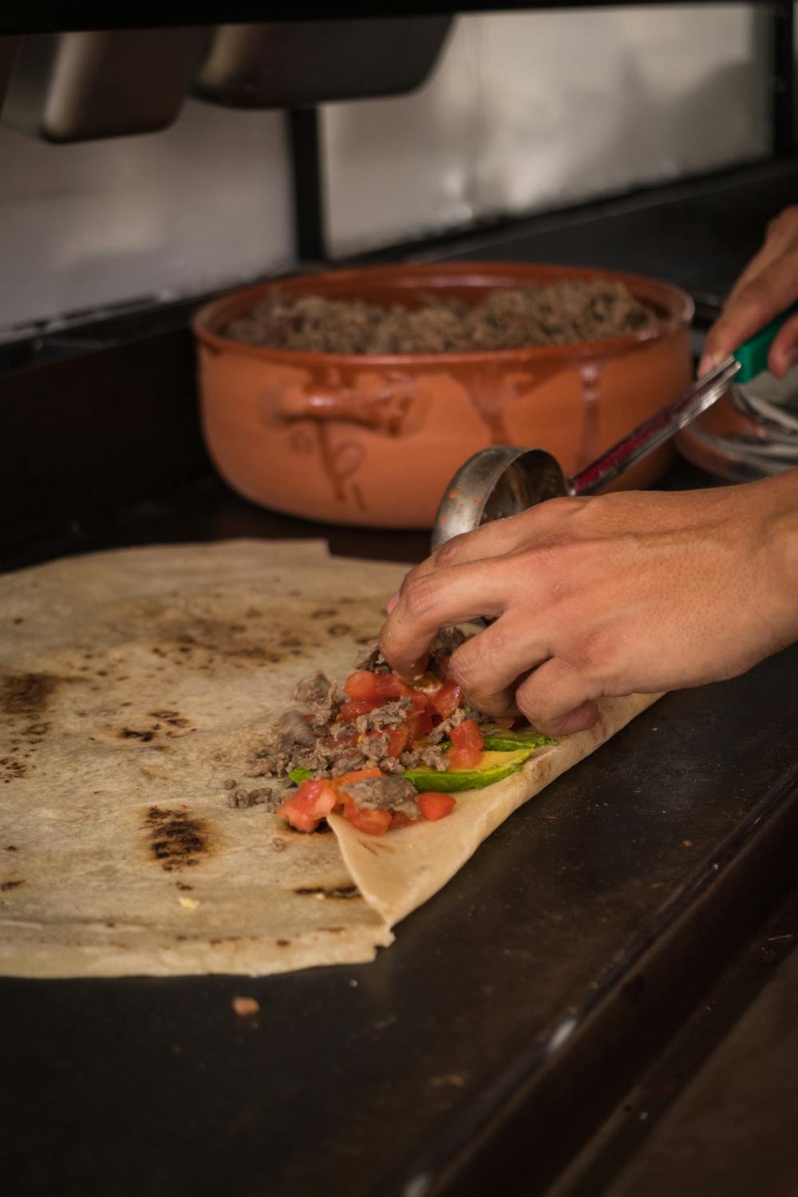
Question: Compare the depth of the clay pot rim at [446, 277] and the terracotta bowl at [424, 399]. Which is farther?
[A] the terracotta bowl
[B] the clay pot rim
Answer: [B] the clay pot rim

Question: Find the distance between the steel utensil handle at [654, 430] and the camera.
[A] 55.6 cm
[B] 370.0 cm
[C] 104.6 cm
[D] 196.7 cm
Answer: [C] 104.6 cm

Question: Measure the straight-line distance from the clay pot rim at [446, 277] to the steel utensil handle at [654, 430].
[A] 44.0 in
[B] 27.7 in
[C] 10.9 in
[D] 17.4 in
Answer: [C] 10.9 in

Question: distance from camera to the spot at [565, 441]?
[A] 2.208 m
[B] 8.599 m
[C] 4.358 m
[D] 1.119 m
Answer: [D] 1.119 m

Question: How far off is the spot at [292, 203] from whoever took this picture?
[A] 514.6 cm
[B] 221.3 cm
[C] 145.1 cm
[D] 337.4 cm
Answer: [C] 145.1 cm

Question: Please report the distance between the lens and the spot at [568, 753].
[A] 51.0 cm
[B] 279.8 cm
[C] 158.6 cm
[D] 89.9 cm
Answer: [D] 89.9 cm

